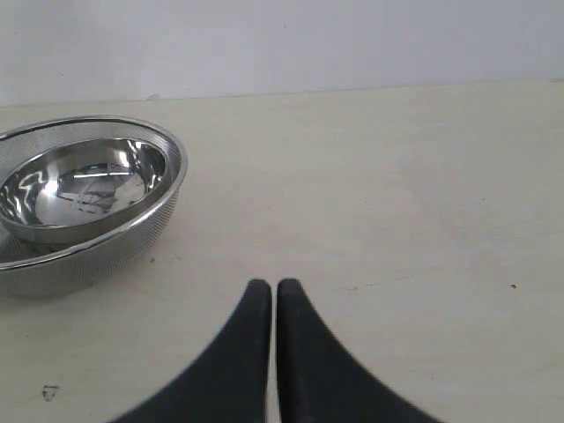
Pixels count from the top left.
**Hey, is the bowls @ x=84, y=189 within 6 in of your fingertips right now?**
No.

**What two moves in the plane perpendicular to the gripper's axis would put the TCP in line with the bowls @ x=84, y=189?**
Left: 7.0 in, then down: 2.6 in.

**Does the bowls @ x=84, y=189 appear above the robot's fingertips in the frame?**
Yes.

